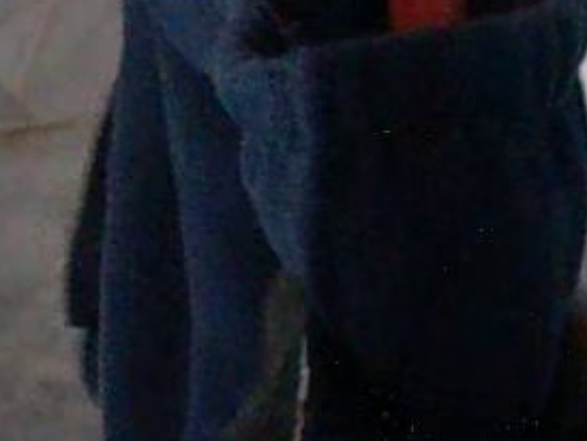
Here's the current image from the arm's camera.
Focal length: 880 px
1. Which is the more distant of the point at (395, 420) and the point at (121, 350)?
It would be the point at (121, 350).
2. Need depth of the point at (26, 41) from the camera. Roughly is fine.
Estimated at 734 mm.
3. How much distance separates the camera from the dark navy garment at (373, 204)? Roughly is fine.
The depth is 59 mm.
4. If I'm looking through this camera, how far away is the point at (429, 375)? Roughly is fine.
I'd say 60 mm.
5. What distance separates the point at (286, 208) from the camera? Roughly is fine.
That's 63 mm.
6. Say the depth of the point at (562, 247). Roughly is fine.
Roughly 59 mm.
7. What's the camera depth reading for the point at (305, 210)? Roughly is fine.
About 60 mm from the camera.
